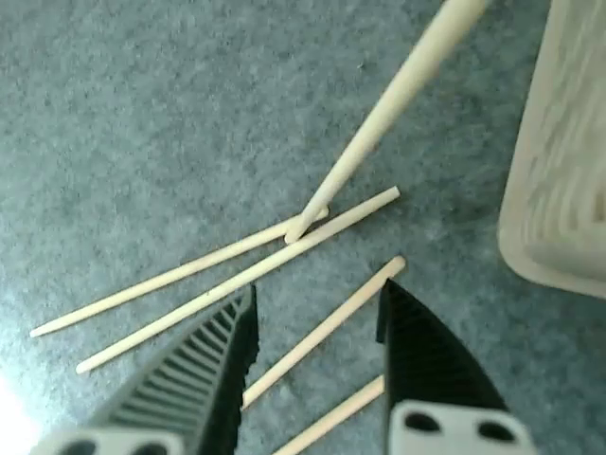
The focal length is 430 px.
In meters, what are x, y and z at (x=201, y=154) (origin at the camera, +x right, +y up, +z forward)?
(-0.054, 0.040, 0.234)

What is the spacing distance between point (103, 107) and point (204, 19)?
0.08 metres

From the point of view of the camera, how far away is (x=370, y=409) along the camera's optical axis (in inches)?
7.64

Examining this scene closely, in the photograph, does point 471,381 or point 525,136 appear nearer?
point 471,381

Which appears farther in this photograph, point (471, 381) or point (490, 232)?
point (490, 232)

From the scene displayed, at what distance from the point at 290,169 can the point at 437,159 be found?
0.07 m

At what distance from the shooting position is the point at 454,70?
202 mm

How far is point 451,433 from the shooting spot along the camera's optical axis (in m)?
0.07

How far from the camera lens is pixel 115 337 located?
0.24m

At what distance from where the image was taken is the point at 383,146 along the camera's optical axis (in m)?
0.21

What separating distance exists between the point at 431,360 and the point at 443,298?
107 millimetres

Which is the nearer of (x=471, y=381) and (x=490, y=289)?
(x=471, y=381)

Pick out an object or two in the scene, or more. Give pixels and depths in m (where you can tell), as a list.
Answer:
- loose chopsticks [322, 327]: 0.201 m
- leaning chopstick [379, 124]

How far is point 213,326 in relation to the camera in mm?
108

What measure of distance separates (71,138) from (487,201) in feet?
0.79

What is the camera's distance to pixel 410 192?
0.660 ft

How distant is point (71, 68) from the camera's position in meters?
0.27

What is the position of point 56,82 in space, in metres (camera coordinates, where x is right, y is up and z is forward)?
(-0.154, 0.092, 0.271)
